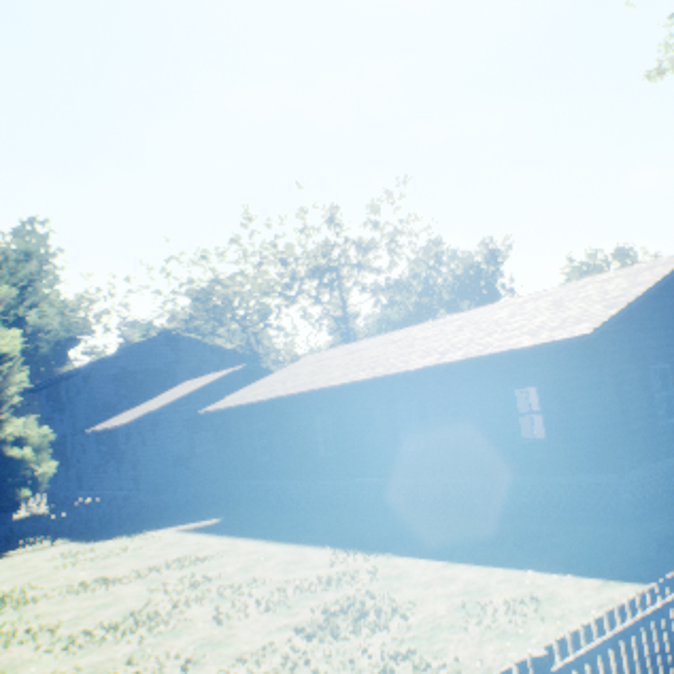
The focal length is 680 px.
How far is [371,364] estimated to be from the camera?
943 inches

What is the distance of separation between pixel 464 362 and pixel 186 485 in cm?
1895

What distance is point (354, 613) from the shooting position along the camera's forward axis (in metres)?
12.0

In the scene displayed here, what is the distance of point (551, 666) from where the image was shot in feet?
18.9

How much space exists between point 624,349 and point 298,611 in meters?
10.0

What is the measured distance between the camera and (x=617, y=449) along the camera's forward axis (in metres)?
15.7

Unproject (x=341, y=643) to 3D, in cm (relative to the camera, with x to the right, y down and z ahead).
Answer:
(14, 480, 1075)

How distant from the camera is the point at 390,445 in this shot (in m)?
22.9

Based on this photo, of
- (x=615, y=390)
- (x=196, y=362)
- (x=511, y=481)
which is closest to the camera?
(x=615, y=390)

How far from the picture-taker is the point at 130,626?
1412cm

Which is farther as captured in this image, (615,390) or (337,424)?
(337,424)

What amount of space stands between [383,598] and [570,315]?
890 centimetres

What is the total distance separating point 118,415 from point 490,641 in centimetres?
3273

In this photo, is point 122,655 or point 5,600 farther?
point 5,600

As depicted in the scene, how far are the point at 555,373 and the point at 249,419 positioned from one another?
17.0 meters

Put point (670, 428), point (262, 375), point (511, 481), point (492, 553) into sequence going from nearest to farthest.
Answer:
point (492, 553) < point (670, 428) < point (511, 481) < point (262, 375)

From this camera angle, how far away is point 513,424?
1840 cm

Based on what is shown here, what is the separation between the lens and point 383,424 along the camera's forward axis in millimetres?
23155

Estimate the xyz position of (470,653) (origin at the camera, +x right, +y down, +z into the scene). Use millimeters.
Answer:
(1906, 4399, 9288)

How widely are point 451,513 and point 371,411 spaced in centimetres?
479

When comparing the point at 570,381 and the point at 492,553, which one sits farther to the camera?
the point at 570,381

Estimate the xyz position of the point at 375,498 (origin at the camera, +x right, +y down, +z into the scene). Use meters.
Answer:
(1.48, 5.64, 23.75)

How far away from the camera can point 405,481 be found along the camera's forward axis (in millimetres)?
22198
